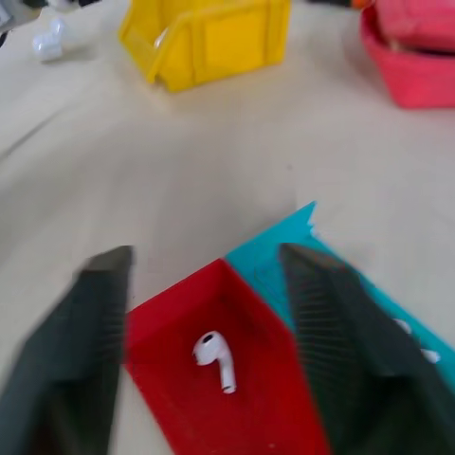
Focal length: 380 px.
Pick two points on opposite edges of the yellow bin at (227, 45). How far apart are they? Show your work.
Actual size ≈ 17.7 cm
Opposite edges: (124, 45), (284, 45)
Size in pixels = 284 - 124 = 160 px
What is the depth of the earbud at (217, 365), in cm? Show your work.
Actual size ≈ 3.0 cm
Opposite edges: (204, 335), (229, 392)
Size in pixels = sqrt((229 - 204)^2 + (392 - 335)^2) = 62 px
Distance = focal length * actual size / size in pixels = 380 * 3.0 / 62 = 18.4 cm
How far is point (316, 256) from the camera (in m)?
0.089
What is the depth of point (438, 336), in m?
0.188
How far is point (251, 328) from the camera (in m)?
0.202
